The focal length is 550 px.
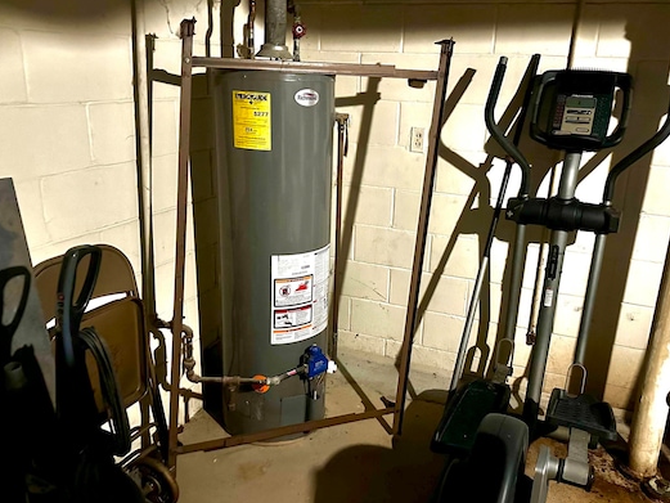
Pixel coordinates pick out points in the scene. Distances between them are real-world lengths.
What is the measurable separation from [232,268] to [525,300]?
120 centimetres

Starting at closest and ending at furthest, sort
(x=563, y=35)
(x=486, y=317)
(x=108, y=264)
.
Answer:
1. (x=108, y=264)
2. (x=563, y=35)
3. (x=486, y=317)

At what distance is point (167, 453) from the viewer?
1.87 meters

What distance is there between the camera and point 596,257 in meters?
1.87

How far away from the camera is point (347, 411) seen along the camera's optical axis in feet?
7.50

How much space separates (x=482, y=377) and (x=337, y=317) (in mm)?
707

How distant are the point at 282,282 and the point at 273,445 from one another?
2.12 ft

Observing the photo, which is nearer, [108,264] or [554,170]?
[108,264]

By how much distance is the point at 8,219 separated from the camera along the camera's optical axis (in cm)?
135

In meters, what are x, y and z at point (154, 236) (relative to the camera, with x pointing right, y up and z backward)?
(-0.61, 0.05, -1.91)

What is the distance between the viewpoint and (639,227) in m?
2.00

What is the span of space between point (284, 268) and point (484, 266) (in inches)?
28.9

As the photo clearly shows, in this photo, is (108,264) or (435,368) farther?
(435,368)

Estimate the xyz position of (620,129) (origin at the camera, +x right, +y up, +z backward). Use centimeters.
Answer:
(89, 38, -169)

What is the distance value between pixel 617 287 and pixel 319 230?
3.90 ft

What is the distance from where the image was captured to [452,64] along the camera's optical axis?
213 cm

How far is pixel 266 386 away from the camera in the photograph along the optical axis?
6.23 ft

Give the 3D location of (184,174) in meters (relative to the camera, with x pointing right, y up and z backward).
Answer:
(-0.42, 0.22, -1.58)

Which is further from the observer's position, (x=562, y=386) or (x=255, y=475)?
(x=562, y=386)

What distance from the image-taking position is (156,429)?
6.62ft

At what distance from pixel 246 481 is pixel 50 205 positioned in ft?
3.53

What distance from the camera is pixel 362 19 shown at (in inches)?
87.6

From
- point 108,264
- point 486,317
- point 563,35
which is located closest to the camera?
point 108,264
